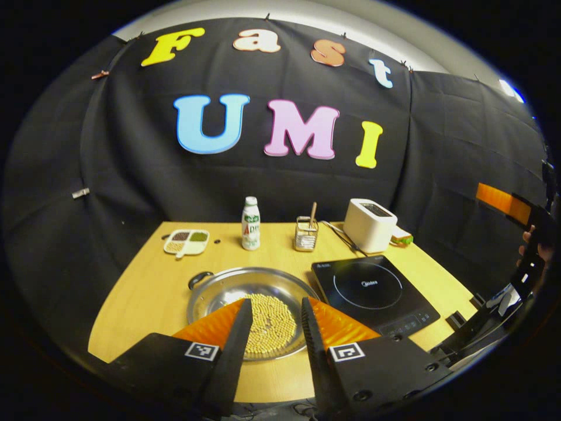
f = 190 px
<question>Compute the norm of the vector from point (183, 156) to the white bottle at (251, 224).</question>
<answer>Approx. 46.3 centimeters</answer>
<question>How far are the divided dish at (186, 241) and the shallow steel pot at (243, 287) from each other?</question>
<answer>Approx. 33.5 centimeters</answer>
<question>what depth is the white toaster at (369, 224) at</question>
<answer>Approx. 60.9 centimeters</answer>
<question>Say how far the white toaster at (369, 224) is from the black induction cooktop at (376, 290).</question>
<answer>Approx. 29.0 centimeters</answer>
